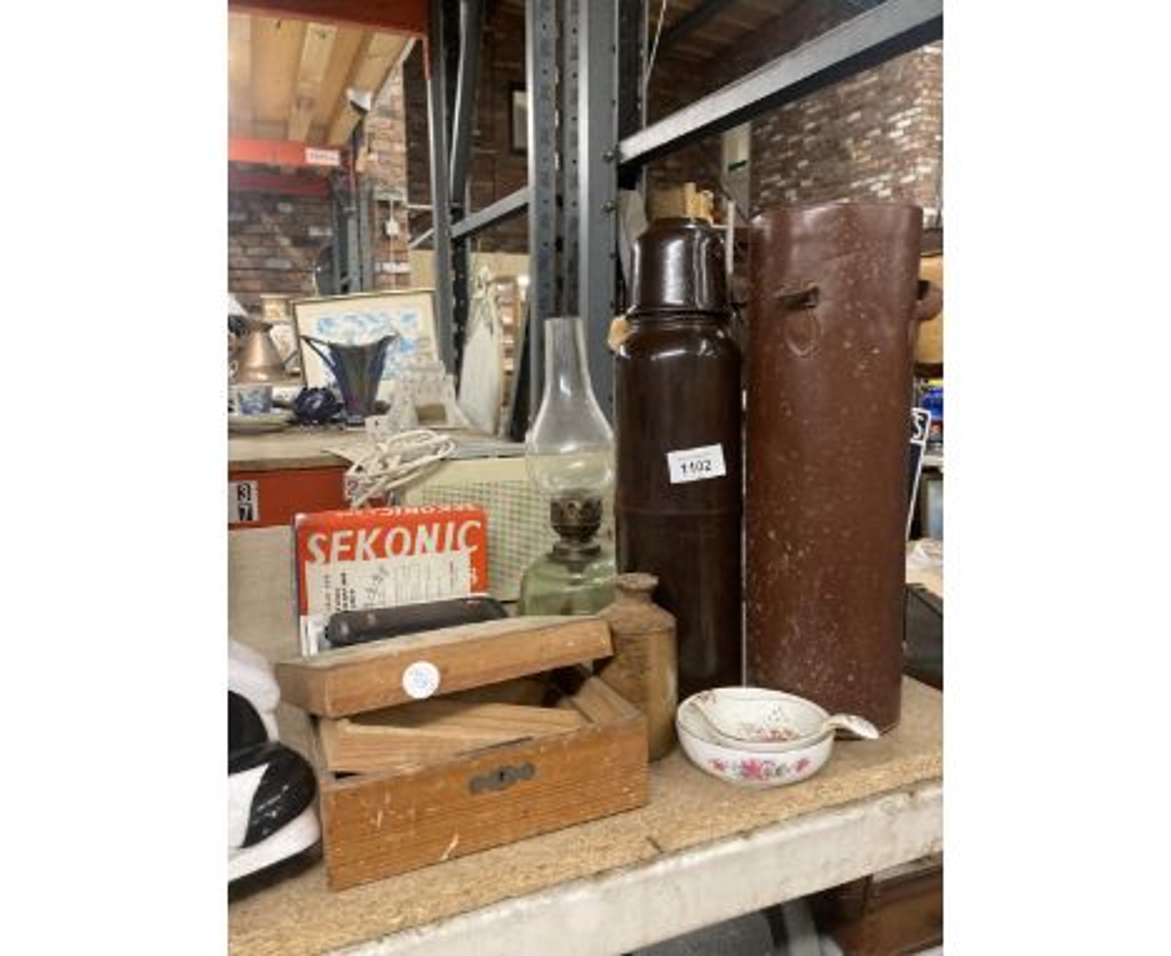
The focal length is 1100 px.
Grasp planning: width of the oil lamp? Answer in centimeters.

About 7.3 cm across.

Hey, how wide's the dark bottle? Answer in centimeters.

roughly 8.5 cm

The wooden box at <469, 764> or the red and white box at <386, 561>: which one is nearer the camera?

The nearer one is the wooden box.

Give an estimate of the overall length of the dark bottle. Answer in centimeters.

It measures roughly 33.2 cm.

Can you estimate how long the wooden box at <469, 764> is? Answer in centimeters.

Roughly 18.7 cm at its longest.

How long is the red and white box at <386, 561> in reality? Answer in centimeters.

I'd say 15.1 cm.

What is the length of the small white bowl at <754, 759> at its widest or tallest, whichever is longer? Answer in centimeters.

It measures roughly 9.4 cm.

